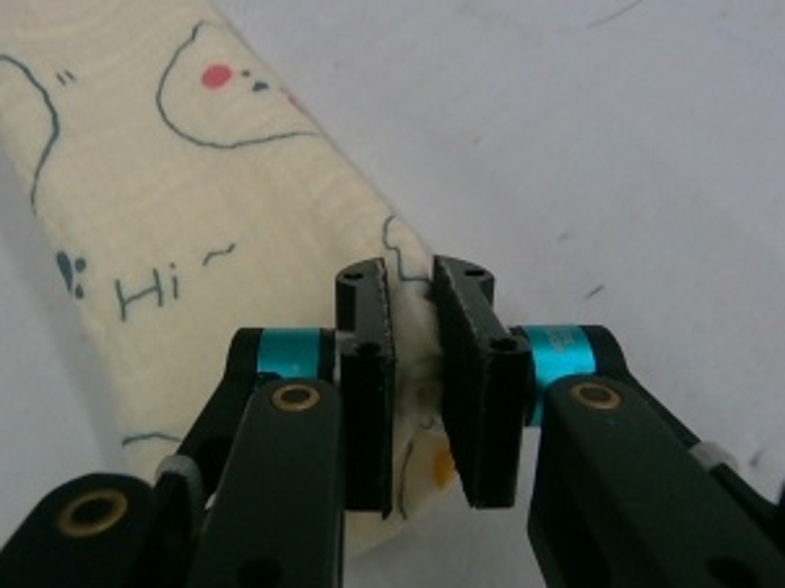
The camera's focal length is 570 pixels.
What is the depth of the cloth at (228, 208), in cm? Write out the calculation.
True size ≈ 7.0 cm
Edge pixels: (68, 290), (337, 154)
Apparent size = sqrt((337 - 68)^2 + (290 - 154)^2) = 301 px
Depth = focal length * true size / apparent size = 570 * 7.0 / 301 = 13.3 cm
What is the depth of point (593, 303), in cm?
12.2
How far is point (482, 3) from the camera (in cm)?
16.5
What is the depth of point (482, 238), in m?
0.13
